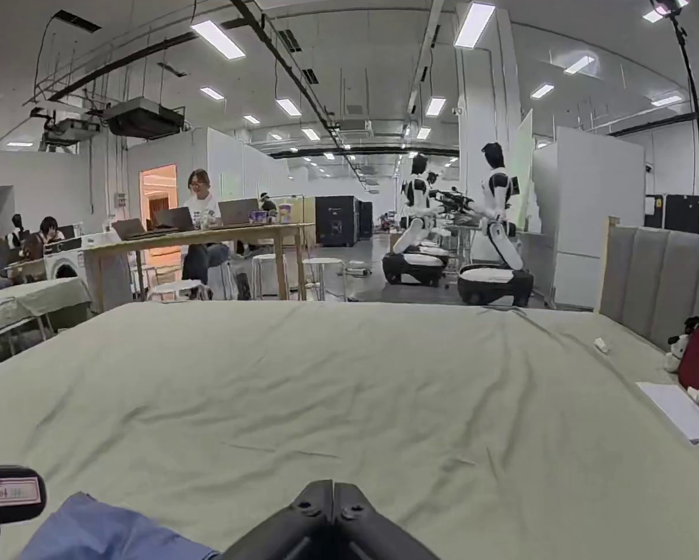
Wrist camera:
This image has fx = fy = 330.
How far is pixel (x=288, y=135) from me, looking through this camera? ~8.6m.
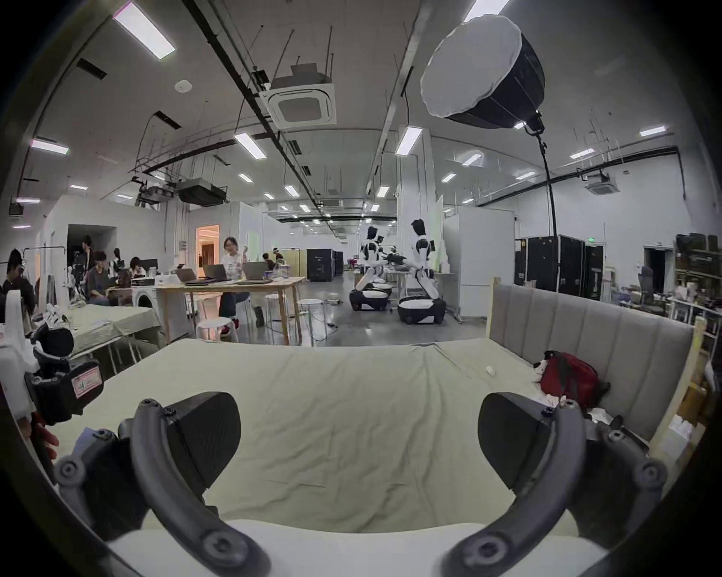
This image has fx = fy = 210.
How far is pixel (x=364, y=118) from me, looking through this camera? ~4.8m.
